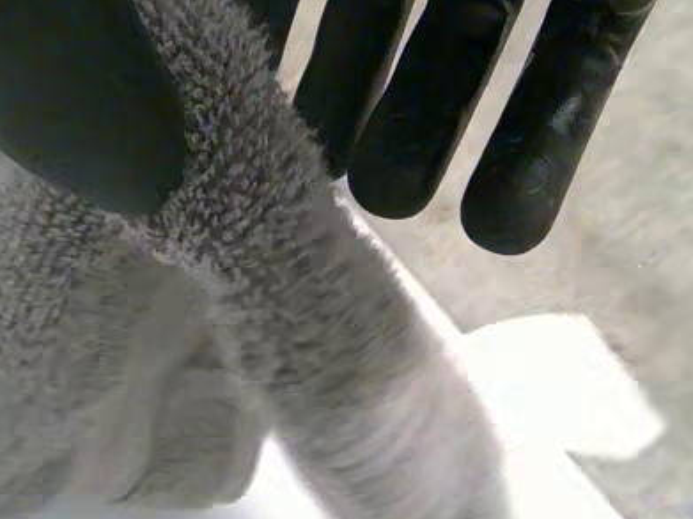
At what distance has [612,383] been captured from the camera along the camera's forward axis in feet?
2.188

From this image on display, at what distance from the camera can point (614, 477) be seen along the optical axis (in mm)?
686

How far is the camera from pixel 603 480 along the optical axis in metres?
0.692

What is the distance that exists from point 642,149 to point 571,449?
0.960 ft

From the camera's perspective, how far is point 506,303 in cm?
69.6

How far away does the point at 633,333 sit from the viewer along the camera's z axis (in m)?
0.648

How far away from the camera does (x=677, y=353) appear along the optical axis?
0.636m

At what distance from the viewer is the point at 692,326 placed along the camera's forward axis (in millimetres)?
625

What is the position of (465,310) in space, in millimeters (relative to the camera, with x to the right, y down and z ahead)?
(118, 51, 717)

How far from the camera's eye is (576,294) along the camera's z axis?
66.3cm

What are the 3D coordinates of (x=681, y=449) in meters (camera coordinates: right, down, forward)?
(0.299, 0.169, 0.653)

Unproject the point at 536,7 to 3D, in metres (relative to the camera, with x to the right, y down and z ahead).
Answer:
(0.165, -0.221, 0.616)

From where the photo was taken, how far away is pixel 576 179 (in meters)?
0.639
